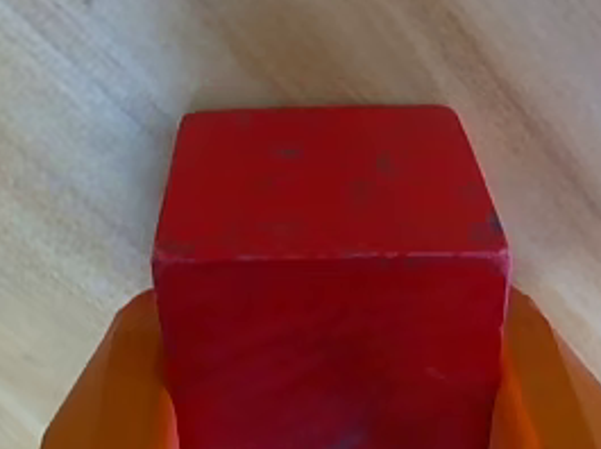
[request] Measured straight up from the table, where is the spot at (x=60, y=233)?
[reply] about 0 mm
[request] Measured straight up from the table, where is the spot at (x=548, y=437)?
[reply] about 49 mm
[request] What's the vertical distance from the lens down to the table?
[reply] about 122 mm
